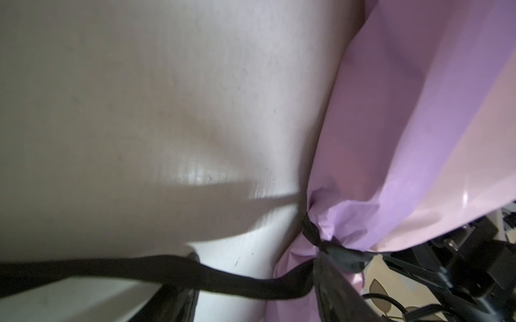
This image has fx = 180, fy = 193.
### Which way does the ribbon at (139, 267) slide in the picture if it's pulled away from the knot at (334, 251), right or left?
Left.

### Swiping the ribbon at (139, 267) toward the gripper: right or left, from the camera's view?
Right.

